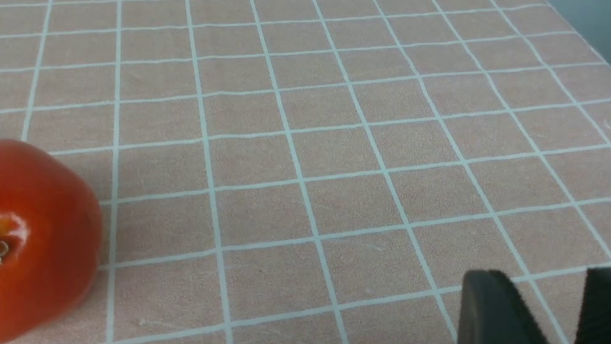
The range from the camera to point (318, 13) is 40.5 cm.
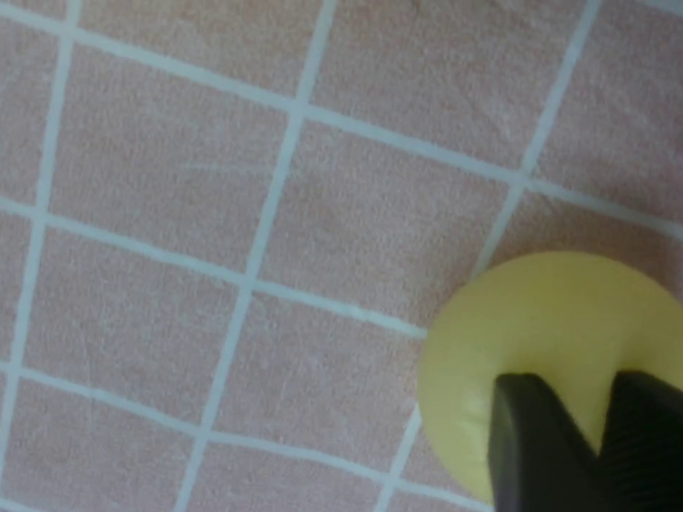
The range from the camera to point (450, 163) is 13.7 cm.
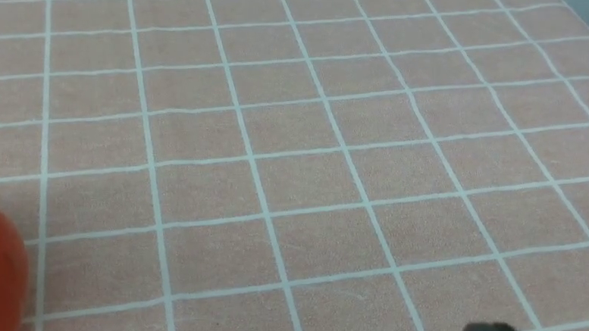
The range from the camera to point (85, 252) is 27.0 cm.
